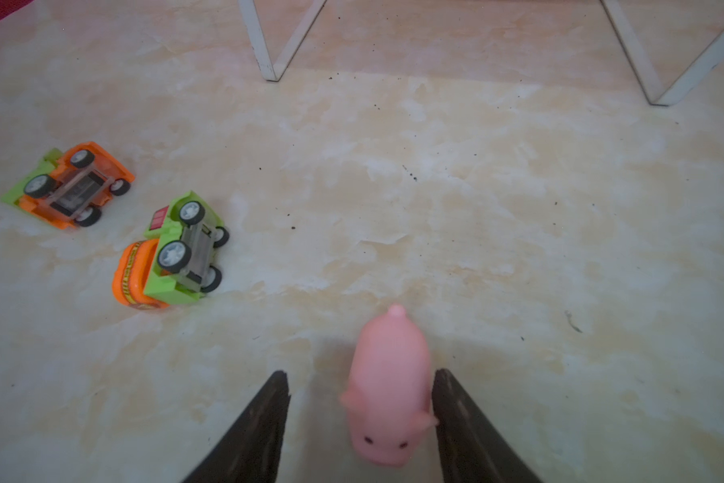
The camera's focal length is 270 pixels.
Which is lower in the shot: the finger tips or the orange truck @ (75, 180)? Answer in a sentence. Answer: The finger tips are lower in the shot.
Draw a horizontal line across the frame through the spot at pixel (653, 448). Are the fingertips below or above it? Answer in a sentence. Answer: The fingertips appear above the spot at pixel (653, 448) in the frame.
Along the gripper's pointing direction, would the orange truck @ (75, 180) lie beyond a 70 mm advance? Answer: Yes
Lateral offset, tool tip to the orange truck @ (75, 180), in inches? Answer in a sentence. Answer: With respect to the gripper tips, the lateral displacement of the orange truck @ (75, 180) is 6.3 in left.
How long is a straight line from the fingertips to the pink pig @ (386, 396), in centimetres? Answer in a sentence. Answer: From the end effector fingertips to the pink pig @ (386, 396) it is 1.2 cm.
